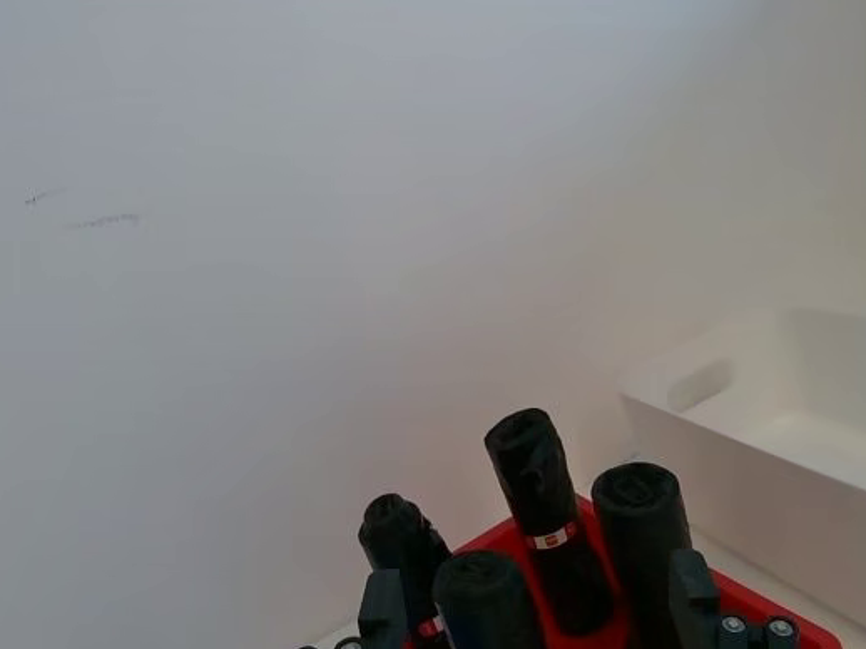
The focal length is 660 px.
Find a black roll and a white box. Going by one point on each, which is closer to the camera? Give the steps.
Black roll: pixel (524, 445), depth ≈ 39.4 cm
White box: pixel (858, 450), depth ≈ 55.0 cm
Compare the depths: 39.4 < 55.0
Closer to the camera: black roll
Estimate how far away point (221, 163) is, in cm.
43.9
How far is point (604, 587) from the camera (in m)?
0.442
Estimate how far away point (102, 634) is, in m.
0.452
